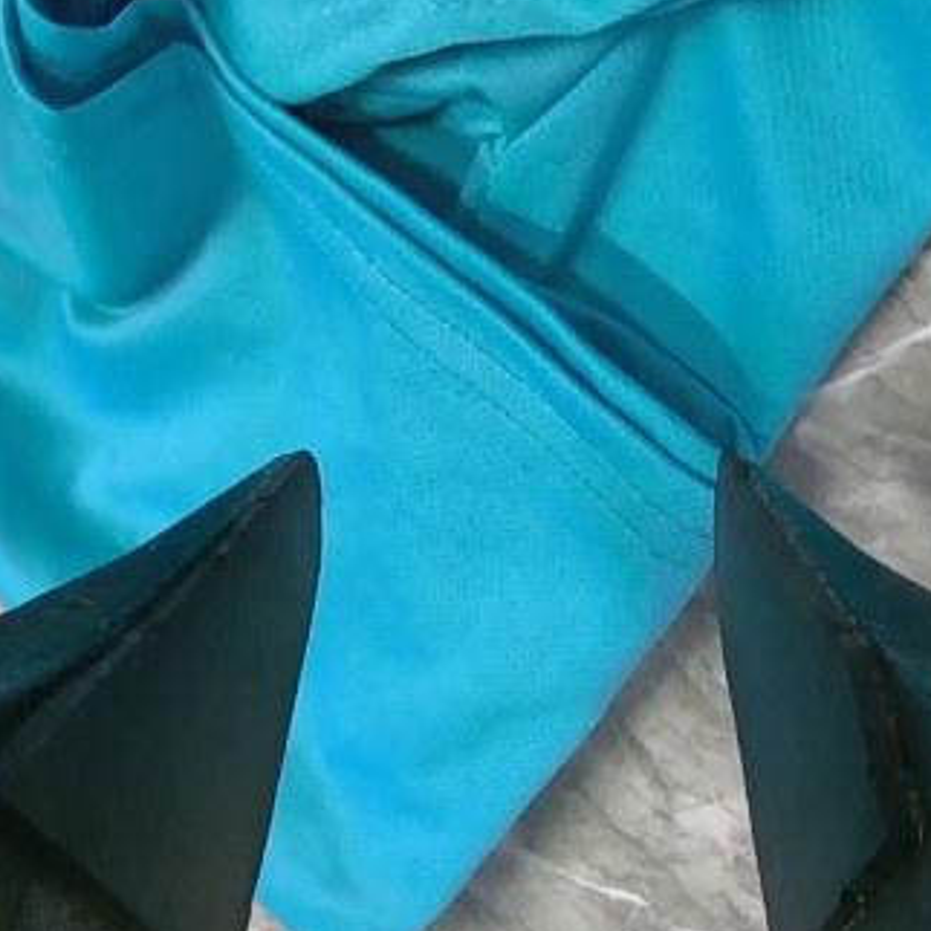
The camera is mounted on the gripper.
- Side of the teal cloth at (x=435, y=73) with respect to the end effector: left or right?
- Left.
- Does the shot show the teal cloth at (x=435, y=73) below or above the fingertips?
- Above.
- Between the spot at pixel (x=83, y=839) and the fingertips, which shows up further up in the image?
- The fingertips.
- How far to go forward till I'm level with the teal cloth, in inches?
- Roughly 3.0 inches.
